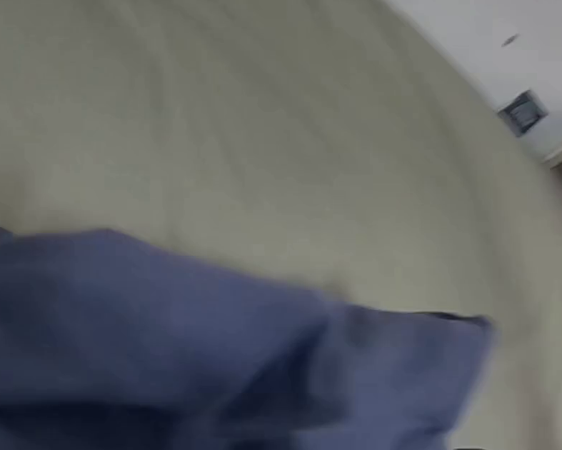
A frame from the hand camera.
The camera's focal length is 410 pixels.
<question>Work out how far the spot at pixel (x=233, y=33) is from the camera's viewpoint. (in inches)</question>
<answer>12.3 in</answer>
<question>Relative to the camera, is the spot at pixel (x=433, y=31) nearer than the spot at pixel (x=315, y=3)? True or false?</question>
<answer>false</answer>
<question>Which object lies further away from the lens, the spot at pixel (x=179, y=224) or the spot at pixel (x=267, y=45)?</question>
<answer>the spot at pixel (x=267, y=45)</answer>
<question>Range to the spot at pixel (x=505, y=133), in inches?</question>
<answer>34.5 in</answer>
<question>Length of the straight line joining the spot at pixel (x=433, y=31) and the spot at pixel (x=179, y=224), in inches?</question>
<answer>47.1 in</answer>
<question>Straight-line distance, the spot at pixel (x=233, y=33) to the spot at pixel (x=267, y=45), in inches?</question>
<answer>1.4 in</answer>
